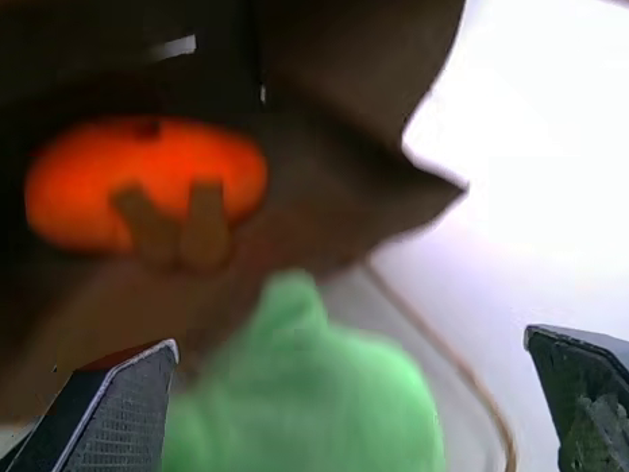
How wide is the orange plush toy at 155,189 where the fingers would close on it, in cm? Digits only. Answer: 5.6
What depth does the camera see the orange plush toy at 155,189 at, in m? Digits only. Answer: 0.207
